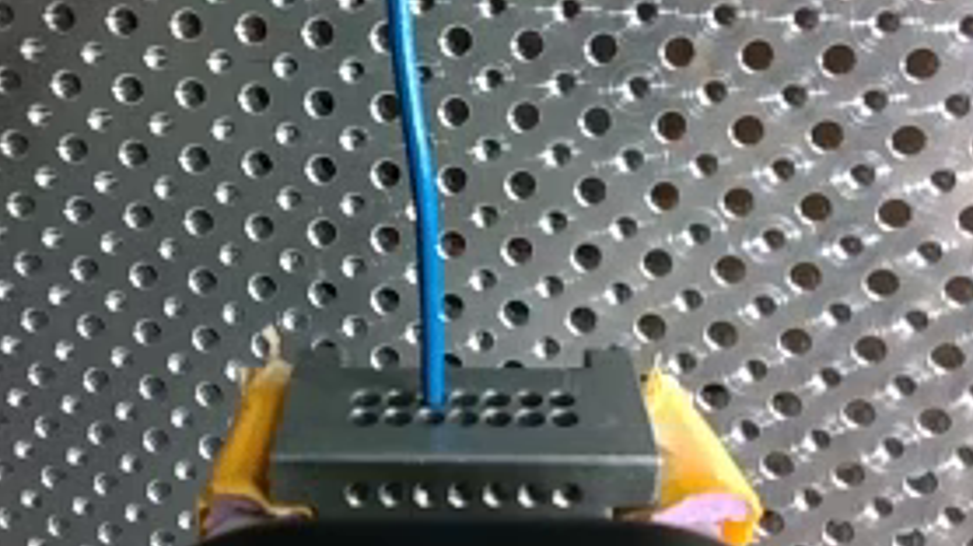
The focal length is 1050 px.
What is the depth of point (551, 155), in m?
0.297
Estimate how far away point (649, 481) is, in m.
0.116
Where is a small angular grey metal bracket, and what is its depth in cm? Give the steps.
Pixel: (533, 446)
Edge pixels: (278, 433), (652, 433)
Size in the image = 652 - 278 = 374 px
Actual size ~ 4.3 cm
Distance from the camera = focal length * actual size / size in the image = 1050 * 4.3 / 374 = 12.1 cm
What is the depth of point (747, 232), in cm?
29.2
